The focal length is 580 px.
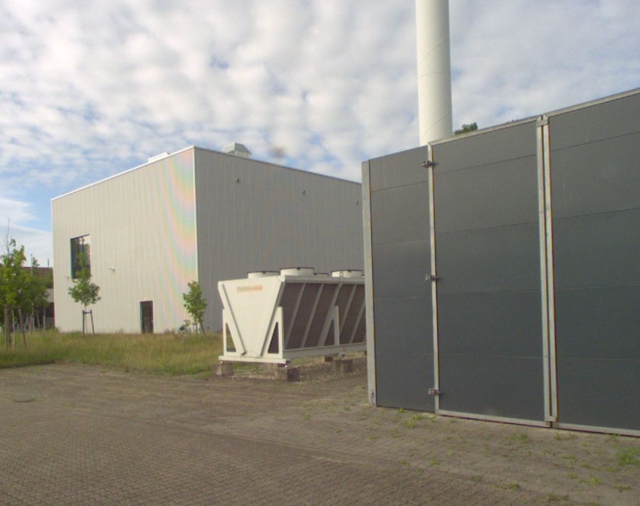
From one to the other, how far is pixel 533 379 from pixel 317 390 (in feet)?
17.4

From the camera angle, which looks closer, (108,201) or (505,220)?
(505,220)

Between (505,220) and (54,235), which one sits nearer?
(505,220)

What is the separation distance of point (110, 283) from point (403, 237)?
4811 cm

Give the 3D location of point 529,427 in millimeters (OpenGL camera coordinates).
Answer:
(2541, -2120, -7169)

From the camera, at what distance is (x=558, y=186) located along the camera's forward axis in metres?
7.18

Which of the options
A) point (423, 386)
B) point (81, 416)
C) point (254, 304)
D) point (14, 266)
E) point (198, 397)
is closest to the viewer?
point (423, 386)

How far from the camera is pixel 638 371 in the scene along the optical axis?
21.2 ft

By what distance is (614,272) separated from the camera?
6.73 meters

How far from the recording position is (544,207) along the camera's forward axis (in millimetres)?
7226

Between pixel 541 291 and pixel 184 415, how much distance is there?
5792mm

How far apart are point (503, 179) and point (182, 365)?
12706mm

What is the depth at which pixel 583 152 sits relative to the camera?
7032mm

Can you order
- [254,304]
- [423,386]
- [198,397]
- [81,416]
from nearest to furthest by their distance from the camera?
[423,386] → [81,416] → [198,397] → [254,304]

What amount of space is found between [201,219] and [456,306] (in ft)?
125

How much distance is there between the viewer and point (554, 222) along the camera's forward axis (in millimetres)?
7177

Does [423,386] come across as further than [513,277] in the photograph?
Yes

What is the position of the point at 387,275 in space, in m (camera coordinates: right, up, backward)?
(0.97, -0.35, -8.77)

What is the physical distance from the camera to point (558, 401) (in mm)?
6989

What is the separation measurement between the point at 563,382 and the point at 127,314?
47.7 meters

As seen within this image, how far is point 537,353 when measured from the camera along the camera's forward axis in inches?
284

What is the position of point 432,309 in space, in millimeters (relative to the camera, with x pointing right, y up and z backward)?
(1528, -780, -8123)

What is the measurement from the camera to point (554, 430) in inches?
272
